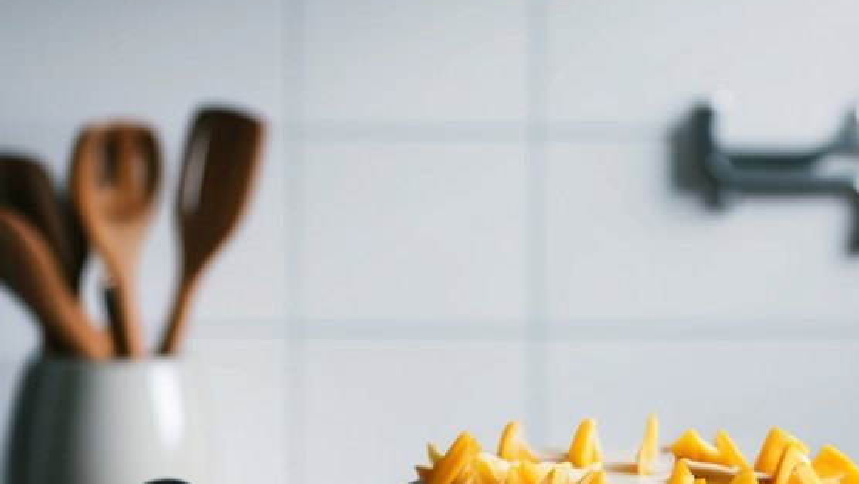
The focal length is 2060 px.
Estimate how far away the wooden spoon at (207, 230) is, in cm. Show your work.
Opposite edges: (215, 106), (173, 355)
Real size parallel to the image plane ≈ 27.9 cm
Apparent size = √((215 - 173)² + (355 - 106)²) = 253 px
Depth = focal length · real size / apparent size = 2060 · 27.9 / 253 = 227.2 cm
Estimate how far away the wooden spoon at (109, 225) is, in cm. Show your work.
Opposite edges: (118, 121), (118, 355)
Real size parallel to the image plane ≈ 25.9 cm
Apparent size = 355 - 121 = 234 px
Depth = focal length · real size / apparent size = 2060 · 25.9 / 234 = 228.0 cm
